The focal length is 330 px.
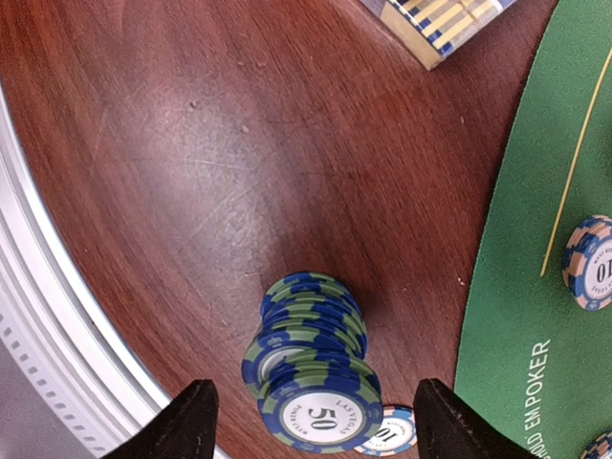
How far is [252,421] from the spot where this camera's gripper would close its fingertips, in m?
0.082

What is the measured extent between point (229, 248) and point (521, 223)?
0.120m

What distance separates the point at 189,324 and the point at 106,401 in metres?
0.100

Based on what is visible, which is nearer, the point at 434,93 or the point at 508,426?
the point at 434,93

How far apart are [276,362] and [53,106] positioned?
0.156 metres

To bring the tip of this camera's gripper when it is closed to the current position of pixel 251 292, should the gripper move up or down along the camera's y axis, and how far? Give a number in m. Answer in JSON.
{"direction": "up", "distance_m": 0.028}

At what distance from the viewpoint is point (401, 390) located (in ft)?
0.455

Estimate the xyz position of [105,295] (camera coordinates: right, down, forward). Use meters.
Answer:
(-0.103, 0.034, 0.138)

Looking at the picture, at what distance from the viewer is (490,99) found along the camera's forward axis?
0.346 feet

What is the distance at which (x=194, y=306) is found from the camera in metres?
0.135

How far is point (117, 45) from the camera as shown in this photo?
109mm

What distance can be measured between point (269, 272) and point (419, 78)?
0.309 feet

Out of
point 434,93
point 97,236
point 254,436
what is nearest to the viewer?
point 434,93

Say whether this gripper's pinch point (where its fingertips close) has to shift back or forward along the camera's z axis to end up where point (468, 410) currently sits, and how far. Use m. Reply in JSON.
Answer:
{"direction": "back", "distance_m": 0.024}

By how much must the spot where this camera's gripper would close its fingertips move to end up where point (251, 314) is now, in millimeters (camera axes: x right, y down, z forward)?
(-27, -18, 41)

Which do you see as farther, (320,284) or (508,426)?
(508,426)

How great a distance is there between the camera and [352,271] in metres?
0.126

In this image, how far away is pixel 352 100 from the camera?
0.110 metres

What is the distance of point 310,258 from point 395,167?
1.86 inches

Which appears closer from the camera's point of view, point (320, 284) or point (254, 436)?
point (320, 284)

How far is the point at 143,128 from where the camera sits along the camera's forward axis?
0.117 metres

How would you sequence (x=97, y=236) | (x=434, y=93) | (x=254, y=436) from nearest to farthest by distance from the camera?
1. (x=434, y=93)
2. (x=97, y=236)
3. (x=254, y=436)

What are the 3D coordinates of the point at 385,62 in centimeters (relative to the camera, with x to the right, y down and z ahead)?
(2.7, -6.0, 10.6)

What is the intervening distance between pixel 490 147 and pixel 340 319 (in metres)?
0.086

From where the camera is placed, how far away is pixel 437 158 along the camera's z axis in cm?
11.3

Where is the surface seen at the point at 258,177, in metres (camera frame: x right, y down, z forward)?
(-0.019, -0.019, 0.119)

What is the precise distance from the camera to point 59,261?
13.6 centimetres
